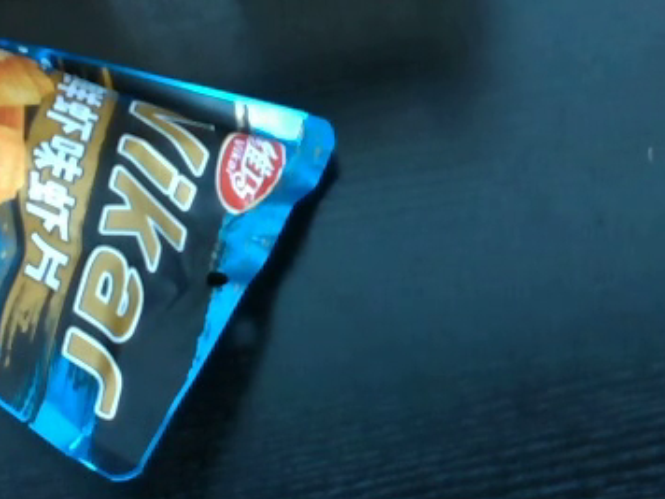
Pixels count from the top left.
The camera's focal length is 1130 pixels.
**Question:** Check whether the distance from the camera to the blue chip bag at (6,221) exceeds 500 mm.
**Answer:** no

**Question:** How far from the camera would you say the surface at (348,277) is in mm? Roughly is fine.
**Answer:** about 399 mm

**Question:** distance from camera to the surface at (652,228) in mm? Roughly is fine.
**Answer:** about 396 mm

